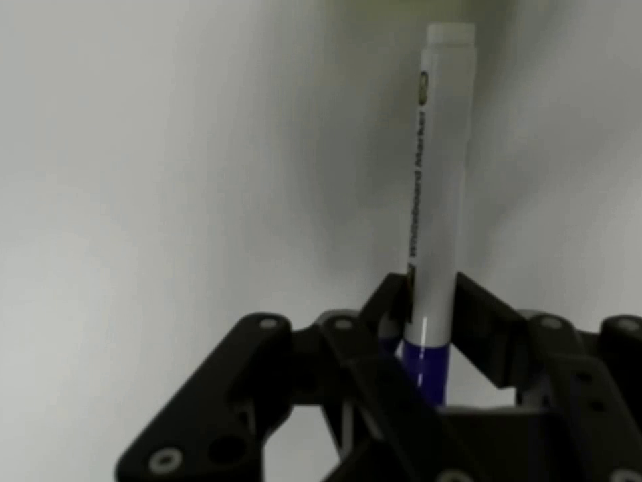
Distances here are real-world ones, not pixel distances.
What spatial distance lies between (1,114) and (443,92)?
0.504 ft

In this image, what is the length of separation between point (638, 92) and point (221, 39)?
0.516 ft

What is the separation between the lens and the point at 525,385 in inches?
3.69

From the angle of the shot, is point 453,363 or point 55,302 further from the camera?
point 55,302

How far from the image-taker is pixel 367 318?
5.16 inches

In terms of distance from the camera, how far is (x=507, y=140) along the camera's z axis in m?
0.190

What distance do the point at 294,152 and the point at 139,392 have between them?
0.439ft

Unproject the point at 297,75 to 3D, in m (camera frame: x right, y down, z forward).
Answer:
(-0.008, -0.060, 0.177)

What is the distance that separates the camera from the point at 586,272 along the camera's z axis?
21.5cm

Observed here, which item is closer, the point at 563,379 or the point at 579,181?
the point at 563,379

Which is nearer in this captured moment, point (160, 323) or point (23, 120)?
point (23, 120)

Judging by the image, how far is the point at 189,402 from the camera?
0.096 meters

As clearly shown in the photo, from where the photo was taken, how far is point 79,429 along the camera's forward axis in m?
0.236

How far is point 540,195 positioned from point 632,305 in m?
0.077

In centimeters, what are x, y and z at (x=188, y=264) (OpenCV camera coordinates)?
(-5.4, 1.0, 20.4)

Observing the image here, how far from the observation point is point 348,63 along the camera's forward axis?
0.176m

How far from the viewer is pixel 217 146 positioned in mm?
186
